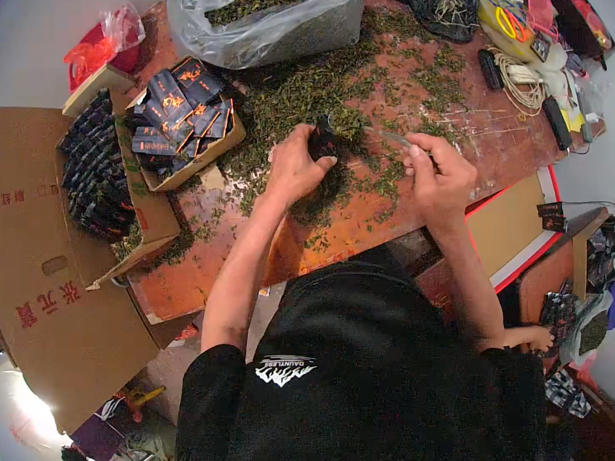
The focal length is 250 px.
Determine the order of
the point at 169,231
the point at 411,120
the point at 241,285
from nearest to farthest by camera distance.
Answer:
the point at 241,285 → the point at 411,120 → the point at 169,231

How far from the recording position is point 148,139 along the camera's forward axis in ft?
1.307

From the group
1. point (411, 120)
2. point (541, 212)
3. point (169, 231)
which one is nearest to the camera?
point (411, 120)

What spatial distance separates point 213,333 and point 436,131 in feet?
1.827

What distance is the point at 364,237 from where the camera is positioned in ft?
1.634

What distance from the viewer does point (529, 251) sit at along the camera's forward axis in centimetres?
67.7

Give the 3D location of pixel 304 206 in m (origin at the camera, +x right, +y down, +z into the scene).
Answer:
(-0.006, -0.046, 0.490)

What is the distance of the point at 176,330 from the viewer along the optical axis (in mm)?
578

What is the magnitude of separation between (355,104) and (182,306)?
60.4 cm

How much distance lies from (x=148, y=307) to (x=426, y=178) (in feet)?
2.227

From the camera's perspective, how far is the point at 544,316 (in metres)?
0.561

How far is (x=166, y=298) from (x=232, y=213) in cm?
28.9

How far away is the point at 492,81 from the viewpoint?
1.354 ft

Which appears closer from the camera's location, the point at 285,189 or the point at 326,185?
the point at 285,189

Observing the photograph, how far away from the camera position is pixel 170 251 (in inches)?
20.42

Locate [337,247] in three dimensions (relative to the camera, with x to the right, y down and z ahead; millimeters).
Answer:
(60, 34, 504)

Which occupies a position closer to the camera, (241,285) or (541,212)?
(241,285)

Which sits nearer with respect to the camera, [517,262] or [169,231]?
[169,231]

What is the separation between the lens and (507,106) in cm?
42.2

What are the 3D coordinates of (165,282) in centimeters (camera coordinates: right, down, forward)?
(-34.2, 12.7, 53.7)

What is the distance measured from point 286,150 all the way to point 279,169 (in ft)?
0.101

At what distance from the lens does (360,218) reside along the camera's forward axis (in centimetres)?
49.2

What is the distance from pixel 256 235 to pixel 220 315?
129 mm
